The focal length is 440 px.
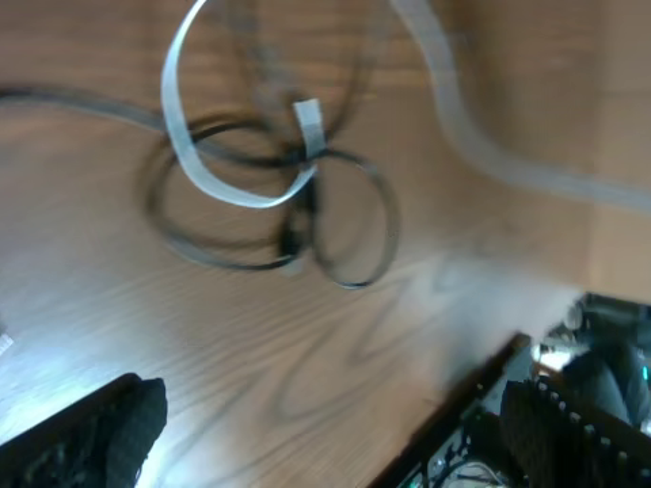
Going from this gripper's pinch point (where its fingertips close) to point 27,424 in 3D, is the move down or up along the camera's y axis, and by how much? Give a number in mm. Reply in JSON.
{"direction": "down", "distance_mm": 60}

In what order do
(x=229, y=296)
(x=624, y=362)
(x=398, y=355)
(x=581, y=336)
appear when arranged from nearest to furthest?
1. (x=229, y=296)
2. (x=398, y=355)
3. (x=624, y=362)
4. (x=581, y=336)

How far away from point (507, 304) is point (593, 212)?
0.393 m

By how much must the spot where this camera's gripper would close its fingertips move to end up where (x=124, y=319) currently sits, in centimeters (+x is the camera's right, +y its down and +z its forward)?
(-11.8, 1.0, 16.1)

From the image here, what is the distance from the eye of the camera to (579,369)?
175.5 centimetres

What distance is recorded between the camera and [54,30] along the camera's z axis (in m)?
0.213

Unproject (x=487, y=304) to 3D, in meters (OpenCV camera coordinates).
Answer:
(0.219, 0.082, 0.589)

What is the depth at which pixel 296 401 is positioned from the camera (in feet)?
1.196

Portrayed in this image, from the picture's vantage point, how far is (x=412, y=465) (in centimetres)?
48.3

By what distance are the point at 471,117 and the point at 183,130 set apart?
34.5cm

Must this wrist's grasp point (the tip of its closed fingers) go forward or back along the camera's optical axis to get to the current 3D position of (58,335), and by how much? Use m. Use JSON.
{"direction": "forward", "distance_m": 0.138}

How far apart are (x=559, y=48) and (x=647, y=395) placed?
166.9 centimetres

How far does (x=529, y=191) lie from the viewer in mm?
635

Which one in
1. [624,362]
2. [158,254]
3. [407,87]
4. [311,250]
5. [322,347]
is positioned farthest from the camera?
[624,362]

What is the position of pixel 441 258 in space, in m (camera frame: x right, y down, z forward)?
(0.130, 0.016, 0.491)

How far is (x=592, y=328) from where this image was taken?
10.913ft

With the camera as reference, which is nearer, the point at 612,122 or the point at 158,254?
the point at 158,254

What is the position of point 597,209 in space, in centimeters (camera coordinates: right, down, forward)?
(55.0, -7.0, 87.1)

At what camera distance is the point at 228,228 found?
0.296m

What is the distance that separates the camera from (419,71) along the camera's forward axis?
0.414 metres

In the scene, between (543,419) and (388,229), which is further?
(388,229)

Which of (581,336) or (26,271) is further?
(581,336)

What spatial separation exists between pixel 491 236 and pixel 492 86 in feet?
0.613

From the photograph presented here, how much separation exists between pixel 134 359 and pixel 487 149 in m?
0.448

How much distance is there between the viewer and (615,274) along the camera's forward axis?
888 mm

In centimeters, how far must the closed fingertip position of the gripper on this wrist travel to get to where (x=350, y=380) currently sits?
32.8

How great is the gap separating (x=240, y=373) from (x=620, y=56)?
33.34 inches
